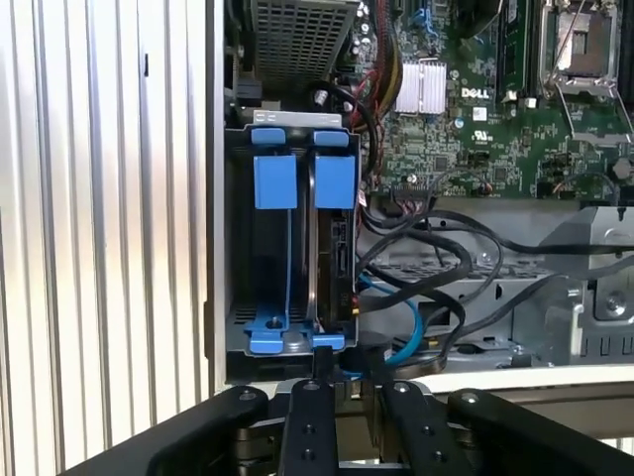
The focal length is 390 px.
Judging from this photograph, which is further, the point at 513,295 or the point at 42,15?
the point at 42,15

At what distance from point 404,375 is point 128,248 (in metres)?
0.261

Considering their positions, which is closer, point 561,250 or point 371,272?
point 371,272

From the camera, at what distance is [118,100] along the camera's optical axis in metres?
0.327

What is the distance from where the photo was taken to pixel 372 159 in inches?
10.87

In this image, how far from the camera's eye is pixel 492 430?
87 millimetres

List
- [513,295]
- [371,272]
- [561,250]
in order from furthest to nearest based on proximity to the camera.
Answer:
[561,250]
[513,295]
[371,272]

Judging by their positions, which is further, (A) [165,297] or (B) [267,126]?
(A) [165,297]

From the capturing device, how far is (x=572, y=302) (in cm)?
22.2

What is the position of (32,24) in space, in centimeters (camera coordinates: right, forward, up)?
(-22.7, 31.1, 17.5)

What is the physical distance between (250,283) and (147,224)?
0.335ft

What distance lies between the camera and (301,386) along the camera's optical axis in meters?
0.108

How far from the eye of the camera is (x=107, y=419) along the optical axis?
342mm

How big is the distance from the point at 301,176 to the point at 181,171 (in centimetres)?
17.5

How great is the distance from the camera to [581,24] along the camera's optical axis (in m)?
0.356

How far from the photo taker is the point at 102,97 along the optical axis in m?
0.325

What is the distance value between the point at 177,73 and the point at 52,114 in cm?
10.6

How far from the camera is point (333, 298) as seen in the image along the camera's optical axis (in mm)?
208

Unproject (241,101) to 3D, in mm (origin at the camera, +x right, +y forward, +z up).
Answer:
(-40, 208, 75)

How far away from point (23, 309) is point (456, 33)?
43.8 centimetres

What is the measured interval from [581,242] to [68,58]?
1.412ft

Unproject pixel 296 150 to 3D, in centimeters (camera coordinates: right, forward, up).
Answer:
(-1.0, 20.3, 4.8)

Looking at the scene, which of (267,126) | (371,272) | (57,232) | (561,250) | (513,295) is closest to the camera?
(267,126)
